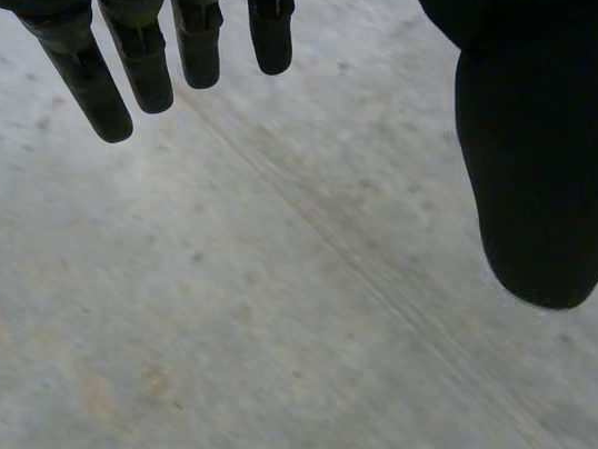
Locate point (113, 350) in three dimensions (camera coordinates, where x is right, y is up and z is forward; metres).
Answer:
(-0.195, -0.133, 0.447)

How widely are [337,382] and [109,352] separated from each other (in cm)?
24.0

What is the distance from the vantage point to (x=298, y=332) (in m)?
0.461

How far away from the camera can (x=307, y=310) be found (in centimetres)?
47.1

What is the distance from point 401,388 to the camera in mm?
441

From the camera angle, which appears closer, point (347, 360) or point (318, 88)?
point (347, 360)

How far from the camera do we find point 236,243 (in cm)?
50.0

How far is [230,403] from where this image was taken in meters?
0.429

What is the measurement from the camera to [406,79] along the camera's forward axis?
1.983 feet

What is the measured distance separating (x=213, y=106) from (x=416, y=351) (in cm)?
39.4

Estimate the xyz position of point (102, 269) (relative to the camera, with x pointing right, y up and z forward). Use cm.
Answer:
(-22.1, -5.1, 48.2)

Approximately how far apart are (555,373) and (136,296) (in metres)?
0.451

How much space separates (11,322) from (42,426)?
11.7 centimetres

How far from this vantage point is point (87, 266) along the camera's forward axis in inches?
19.04

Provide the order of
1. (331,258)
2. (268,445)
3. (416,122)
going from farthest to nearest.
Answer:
(416,122) → (331,258) → (268,445)

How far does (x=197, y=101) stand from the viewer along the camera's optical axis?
58.1cm

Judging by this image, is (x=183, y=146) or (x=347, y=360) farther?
(x=183, y=146)

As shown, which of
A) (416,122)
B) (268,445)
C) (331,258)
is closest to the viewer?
(268,445)

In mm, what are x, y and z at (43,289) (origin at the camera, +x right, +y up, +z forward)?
(-284, -72, 471)

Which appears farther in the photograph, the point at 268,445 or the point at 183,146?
the point at 183,146

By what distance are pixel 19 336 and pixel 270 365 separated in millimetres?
271

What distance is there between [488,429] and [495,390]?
39 mm

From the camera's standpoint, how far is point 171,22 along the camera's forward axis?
641mm
